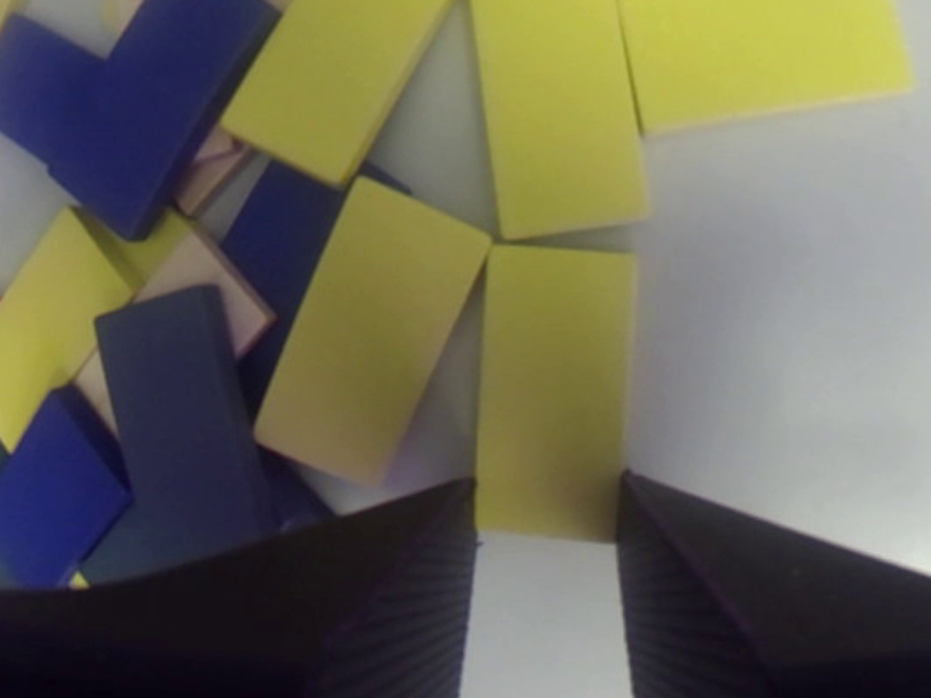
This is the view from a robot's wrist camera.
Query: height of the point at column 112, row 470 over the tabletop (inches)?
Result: 0.6 inches
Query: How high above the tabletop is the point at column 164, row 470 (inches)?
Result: 0.7 inches
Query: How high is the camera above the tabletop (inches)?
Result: 4.6 inches
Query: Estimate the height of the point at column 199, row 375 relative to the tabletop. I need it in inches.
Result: 0.7 inches
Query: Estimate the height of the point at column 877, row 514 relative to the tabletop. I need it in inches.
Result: 0.0 inches
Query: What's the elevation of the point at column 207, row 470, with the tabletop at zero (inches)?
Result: 0.7 inches
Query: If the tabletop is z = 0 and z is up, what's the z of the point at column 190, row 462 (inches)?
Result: 0.7 inches
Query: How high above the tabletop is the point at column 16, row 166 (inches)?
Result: 0.0 inches
